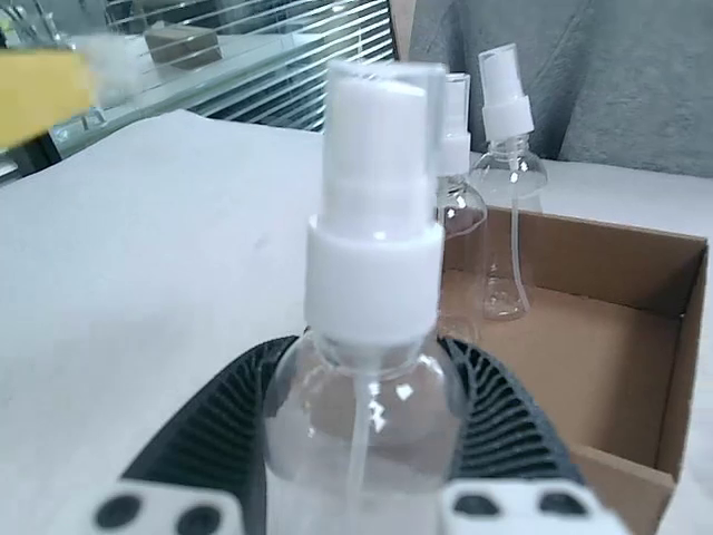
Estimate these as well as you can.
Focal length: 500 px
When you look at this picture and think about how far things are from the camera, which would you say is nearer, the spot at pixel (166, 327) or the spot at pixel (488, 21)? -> the spot at pixel (166, 327)
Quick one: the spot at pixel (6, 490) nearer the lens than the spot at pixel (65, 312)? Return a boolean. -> true
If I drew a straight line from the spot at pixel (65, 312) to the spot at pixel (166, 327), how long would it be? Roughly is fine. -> approximately 0.09 m
